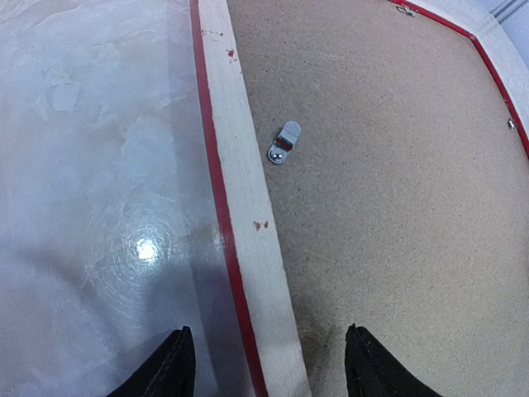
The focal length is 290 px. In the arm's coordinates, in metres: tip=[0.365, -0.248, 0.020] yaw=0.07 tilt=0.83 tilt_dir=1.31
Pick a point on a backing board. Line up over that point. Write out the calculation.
Backing board: at (388, 190)
Where the gripper would land: (268, 343)
Offset right in the picture ≈ 0.065 m
Offset up in the picture ≈ 0.063 m
Picture right, in the arm's axes = (cos(yaw), sin(yaw)) = (cos(0.07), sin(0.07)) = (0.998, 0.070)
Picture up, in the arm's axes = (-sin(yaw), cos(yaw)) = (-0.070, 0.998)
Move = offset right × picture right + offset up × picture up = 0.065 × (0.998, 0.070) + 0.063 × (-0.070, 0.998) = (0.060, 0.067) m
Target = tip + move = (0.365, -0.248) + (0.060, 0.067) = (0.425, -0.181) m
Distance to move = √(0.060² + 0.067²) = 0.090 m
Already lined up (within 0.02 m)? 0.090 ≥ 0.02, so no
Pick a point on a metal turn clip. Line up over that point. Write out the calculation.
Metal turn clip: at (283, 154)
Where the gripper would land: (268, 343)
Offset right in the picture ≈ 0.009 m
Offset up in the picture ≈ 0.074 m
Picture right, in the arm's axes = (cos(yaw), sin(yaw)) = (cos(0.07), sin(0.07)) = (0.998, 0.070)
Picture up, in the arm's axes = (-sin(yaw), cos(yaw)) = (-0.070, 0.998)
Move = offset right × picture right + offset up × picture up = 0.009 × (0.998, 0.070) + 0.074 × (-0.070, 0.998) = (0.004, 0.074) m
Target = tip + move = (0.365, -0.248) + (0.004, 0.074) = (0.369, -0.174) m
Distance to move = √(0.004² + 0.074²) = 0.074 m
Already lined up (within 0.02 m)? 0.074 ≥ 0.02, so no
